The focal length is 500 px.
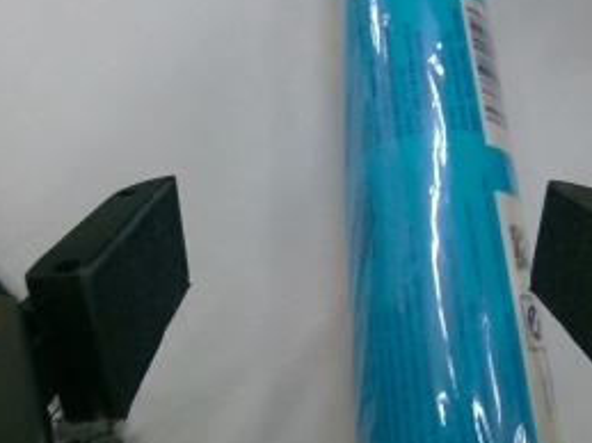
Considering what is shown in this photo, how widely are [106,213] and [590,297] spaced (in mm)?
87

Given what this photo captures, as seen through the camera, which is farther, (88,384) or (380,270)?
(380,270)

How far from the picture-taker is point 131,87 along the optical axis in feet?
0.752

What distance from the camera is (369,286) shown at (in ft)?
0.477

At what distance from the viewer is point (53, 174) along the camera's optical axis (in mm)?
215

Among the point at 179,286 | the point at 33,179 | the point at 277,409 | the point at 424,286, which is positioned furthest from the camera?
the point at 33,179

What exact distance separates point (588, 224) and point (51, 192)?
199 millimetres

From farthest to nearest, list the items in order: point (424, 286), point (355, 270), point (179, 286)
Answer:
point (355, 270), point (424, 286), point (179, 286)

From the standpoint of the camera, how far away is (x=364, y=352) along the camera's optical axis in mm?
143

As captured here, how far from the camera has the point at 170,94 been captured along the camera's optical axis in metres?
0.227

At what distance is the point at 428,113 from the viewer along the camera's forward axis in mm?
152

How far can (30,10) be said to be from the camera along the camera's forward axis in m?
0.248

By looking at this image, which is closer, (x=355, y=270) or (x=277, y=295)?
(x=355, y=270)

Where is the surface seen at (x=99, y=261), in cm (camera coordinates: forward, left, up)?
(7.5, 2.9, -0.6)

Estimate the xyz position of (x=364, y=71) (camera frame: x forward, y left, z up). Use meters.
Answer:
(0.171, -0.024, 0.052)

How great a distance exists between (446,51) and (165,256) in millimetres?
115

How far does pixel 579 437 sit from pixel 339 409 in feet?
0.278

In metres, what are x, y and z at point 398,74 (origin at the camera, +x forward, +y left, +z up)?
(0.161, -0.034, 0.048)

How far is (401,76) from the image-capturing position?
160 mm

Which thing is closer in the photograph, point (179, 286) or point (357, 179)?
point (179, 286)

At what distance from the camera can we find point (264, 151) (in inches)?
8.41

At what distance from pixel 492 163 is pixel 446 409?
0.238ft

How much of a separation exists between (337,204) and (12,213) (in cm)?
13.3
